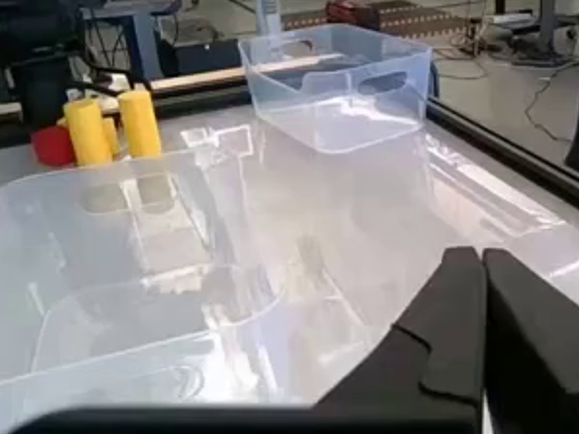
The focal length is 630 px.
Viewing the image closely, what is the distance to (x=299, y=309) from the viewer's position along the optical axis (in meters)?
0.372

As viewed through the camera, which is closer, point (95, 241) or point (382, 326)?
point (382, 326)

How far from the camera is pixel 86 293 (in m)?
0.420

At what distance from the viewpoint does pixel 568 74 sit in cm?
352.3

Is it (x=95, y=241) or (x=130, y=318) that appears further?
(x=95, y=241)

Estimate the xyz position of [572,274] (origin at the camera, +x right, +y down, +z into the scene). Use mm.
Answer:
(171, 36, 363)

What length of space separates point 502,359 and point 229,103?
0.714 m

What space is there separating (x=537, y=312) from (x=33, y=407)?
0.214 metres

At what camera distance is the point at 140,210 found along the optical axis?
0.439 metres

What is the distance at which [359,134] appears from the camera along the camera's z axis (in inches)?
23.56

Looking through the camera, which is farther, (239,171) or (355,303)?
(239,171)

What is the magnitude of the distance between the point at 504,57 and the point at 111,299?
385.6 centimetres

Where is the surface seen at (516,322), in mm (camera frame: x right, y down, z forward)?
(27, 13, 74)

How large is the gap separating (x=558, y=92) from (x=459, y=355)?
142.47 inches

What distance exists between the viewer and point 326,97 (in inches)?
22.55

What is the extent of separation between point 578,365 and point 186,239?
0.402 metres

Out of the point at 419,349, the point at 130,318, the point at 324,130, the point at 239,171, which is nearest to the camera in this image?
the point at 419,349

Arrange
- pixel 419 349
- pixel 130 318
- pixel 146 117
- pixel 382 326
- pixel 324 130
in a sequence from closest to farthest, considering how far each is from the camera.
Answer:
pixel 419 349 → pixel 382 326 → pixel 130 318 → pixel 324 130 → pixel 146 117

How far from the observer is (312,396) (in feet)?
1.014

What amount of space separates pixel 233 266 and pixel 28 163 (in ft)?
1.041

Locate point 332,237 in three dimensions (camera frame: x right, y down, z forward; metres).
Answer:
(0.030, 0.014, 0.440)

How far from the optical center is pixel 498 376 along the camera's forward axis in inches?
3.21

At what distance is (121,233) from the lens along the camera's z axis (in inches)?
17.45
